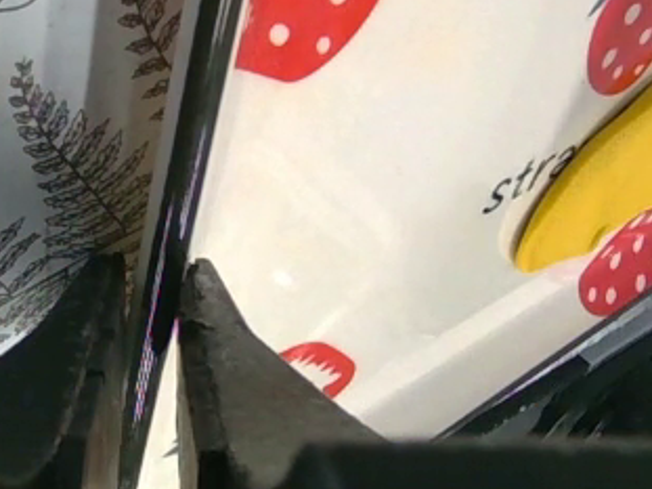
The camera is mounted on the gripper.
Query: Which has the larger distance to the camera, the surface at (206, 15) or the surface at (590, 72)?
Result: The surface at (590, 72).
Query: The surface at (61, 252) and the surface at (74, 303): which is further from the camera?
Result: The surface at (61, 252).
Query: How far is it from the surface at (145, 59) over to the surface at (74, 303)? (Unit: centimetres)
Result: 3 centimetres.
Query: What's the range from the camera to the surface at (145, 59)? (Unit: centimetres)
Result: 12 centimetres.
Query: Taking depth into account, what's the distance between the surface at (590, 72) and the surface at (61, 252)? (Unit: centimetres)
Result: 15 centimetres.
Query: distance the surface at (416, 1) and the surface at (91, 210)
(Unit: centimetres)
Result: 7 centimetres.
